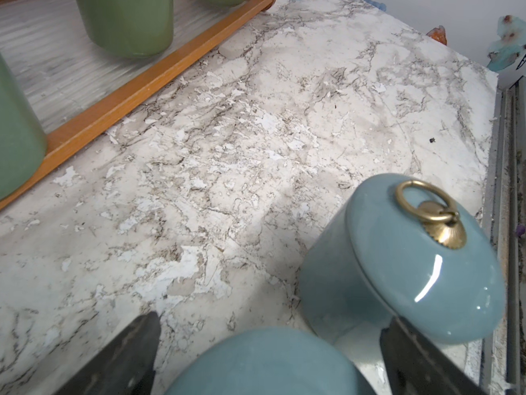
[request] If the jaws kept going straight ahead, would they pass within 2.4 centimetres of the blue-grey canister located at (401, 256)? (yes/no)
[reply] No
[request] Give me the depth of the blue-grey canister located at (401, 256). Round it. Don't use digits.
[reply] Ten centimetres
